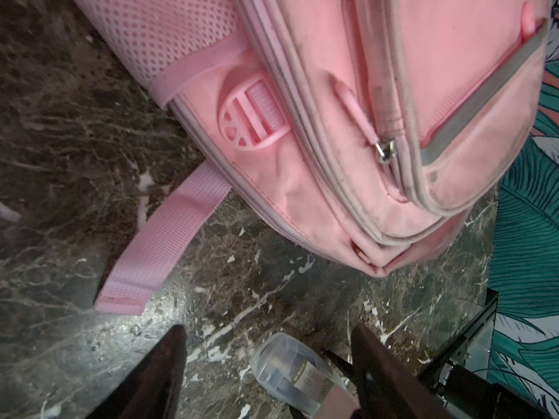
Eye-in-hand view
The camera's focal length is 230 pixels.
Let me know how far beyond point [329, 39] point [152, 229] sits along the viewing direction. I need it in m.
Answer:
Roughly 0.023 meters
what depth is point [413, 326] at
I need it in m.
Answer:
Roughly 0.378 meters
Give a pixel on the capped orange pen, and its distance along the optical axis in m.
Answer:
Not in this picture
